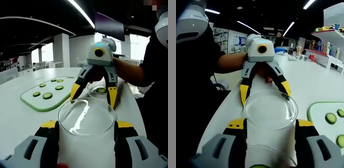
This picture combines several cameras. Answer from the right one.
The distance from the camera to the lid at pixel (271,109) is 152 mm.
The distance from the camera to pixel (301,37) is 4474 mm.
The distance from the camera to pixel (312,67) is 519 mm.
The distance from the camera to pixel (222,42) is 3734 mm.
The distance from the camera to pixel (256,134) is 102 mm.
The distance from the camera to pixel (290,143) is 83 mm.
